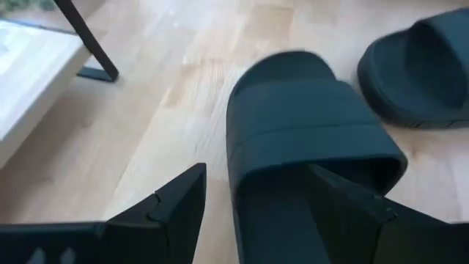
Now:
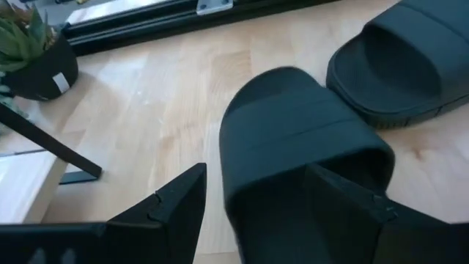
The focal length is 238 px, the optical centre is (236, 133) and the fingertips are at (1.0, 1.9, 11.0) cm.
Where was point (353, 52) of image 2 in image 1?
[393, 45]
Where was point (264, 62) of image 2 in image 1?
[306, 27]
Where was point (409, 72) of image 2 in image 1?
[440, 79]
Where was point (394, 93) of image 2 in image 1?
[419, 95]
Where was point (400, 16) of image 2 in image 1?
[456, 22]
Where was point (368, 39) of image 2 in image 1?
[413, 36]
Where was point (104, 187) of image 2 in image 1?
[118, 91]
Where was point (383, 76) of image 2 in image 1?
[414, 77]
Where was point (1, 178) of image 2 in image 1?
[18, 53]
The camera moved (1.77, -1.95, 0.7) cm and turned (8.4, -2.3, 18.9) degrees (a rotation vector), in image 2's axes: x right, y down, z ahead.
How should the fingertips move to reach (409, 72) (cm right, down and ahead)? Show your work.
Match in image 1: (440, 79)
Lens distortion: small
Corrected for the turn = (440, 79) rotated by (-8.4, 2.3, -18.9) degrees = (425, 49)
Shift in y = 49 - 72 = -23 px
Pixels from centre = 49 - 133 = -84 px
Depth = (focal length * move down - pixels from centre * move ahead) / shift = (238 * (-1.95) - (-84) * 0.7) / (-23) = (-464.1 - (-58.8)) / (-23) = -405.3 / (-23) = 17.6 cm
Right of the camera: about 13.0 cm
Down from the camera: about -4.6 cm
From the fingertips = (right, down, depth) - fingertips = (13.0, -4.6, 17.6) - (1.0, 1.9, 11.0) = (12.0, -6.5, 6.6) cm
Between the fingers? no
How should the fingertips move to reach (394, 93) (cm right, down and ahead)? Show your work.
Match in image 1: (419, 95)
Lens distortion: small
Corrected for the turn = (419, 95) rotated by (-8.4, 2.3, -18.9) degrees = (412, 70)
Shift in y = 70 - 93 = -23 px
Pixels from centre = 70 - 133 = -63 px
Depth = (focal length * move down - pixels from centre * move ahead) / shift = (238 * (-1.95) - (-63) * 0.7) / (-23) = (-464.1 - (-44.1)) / (-23) = -420 / (-23) = 18.3 cm
Right of the camera: about 12.3 cm
Down from the camera: about -3.1 cm
From the fingertips = (right, down, depth) - fingertips = (12.3, -3.1, 18.3) - (1.0, 1.9, 11.0) = (11.3, -5.0, 7.3) cm
Between the fingers? no
